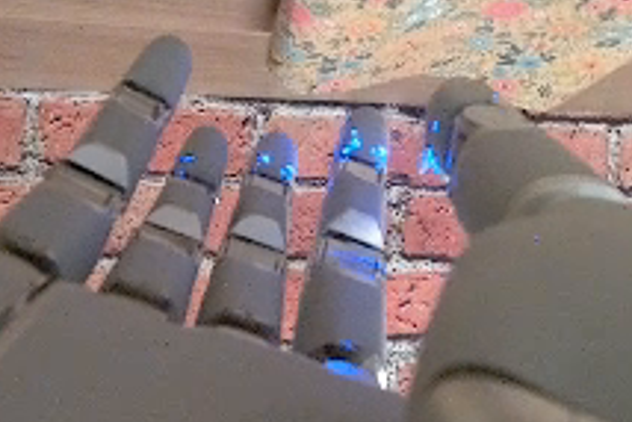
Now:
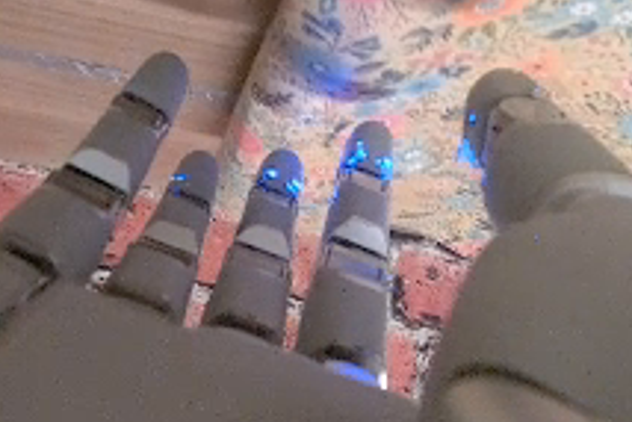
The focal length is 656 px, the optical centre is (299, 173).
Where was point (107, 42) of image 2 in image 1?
out of view
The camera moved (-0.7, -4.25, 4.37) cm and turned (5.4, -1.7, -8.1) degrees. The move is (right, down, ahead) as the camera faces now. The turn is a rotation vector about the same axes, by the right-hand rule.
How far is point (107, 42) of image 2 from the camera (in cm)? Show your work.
Match in image 1: out of view, so can't triangulate
Depth ≈ 26.8 cm
